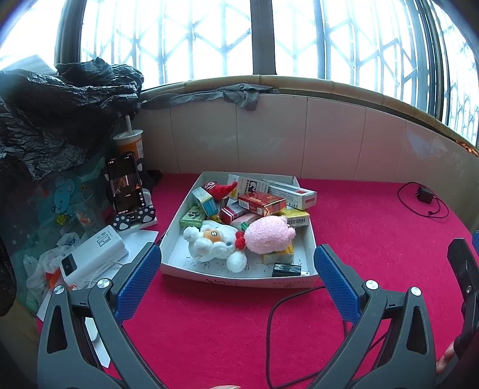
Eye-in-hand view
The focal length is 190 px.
Could a parallel gripper set to 10 centimetres close around the fluffy pink plush at x=270, y=235?
1. No
2. Yes
2
What's the distance to the white fleecy plush at x=209, y=241 from the camera position?
1. 48.2 centimetres
2. 26.1 centimetres
3. 89.2 centimetres
2
